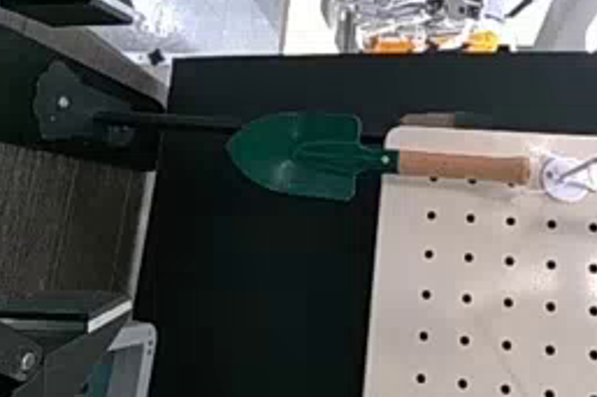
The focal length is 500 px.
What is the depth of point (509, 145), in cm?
37.8
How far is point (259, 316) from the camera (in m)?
0.477
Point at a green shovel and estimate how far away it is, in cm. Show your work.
Pixel: (307, 154)
Edge pixels: (231, 157), (526, 157)
Size in pixels = 526 - 231 = 295 px
Physical size ≈ 21.0 cm
Depth = focal length * physical size / size in pixels = 500 * 21.0 / 295 = 35.6 cm
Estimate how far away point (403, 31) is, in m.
3.856
